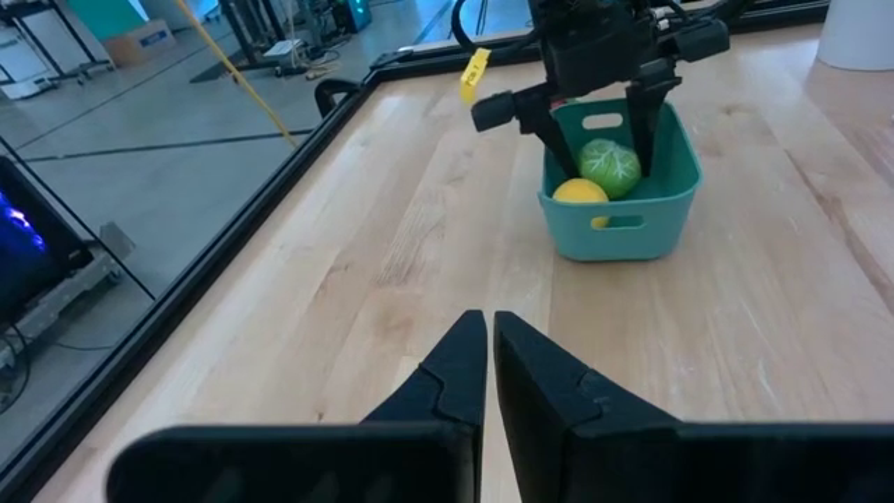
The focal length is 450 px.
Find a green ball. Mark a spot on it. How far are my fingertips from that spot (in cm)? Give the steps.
Where the fingertips would meet: pixel (492, 334), depth ≈ 11.0 cm
Green ball: pixel (606, 159), depth ≈ 35.2 cm
Forward = object depth - fingertip depth = 35.2 - 11.0 = 24.2 cm
Right of the fingertips ≈ 11.2 cm
Down from the fingertips ≈ -9.4 cm
Distance = √(forward² + right² + down²) = √(24.2² + 11.2² + (-9.4)²) = 28.3 cm
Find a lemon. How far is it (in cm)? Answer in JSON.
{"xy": [579, 190], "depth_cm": 34.0}
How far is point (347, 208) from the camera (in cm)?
46.5
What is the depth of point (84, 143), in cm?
403.3
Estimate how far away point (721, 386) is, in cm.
24.1
